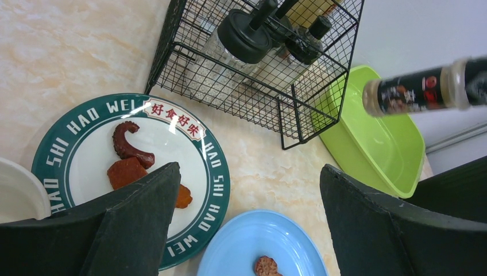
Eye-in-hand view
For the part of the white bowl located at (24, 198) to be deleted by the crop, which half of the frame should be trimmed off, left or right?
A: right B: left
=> B: left
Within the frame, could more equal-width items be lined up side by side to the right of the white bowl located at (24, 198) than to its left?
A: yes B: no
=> A: yes
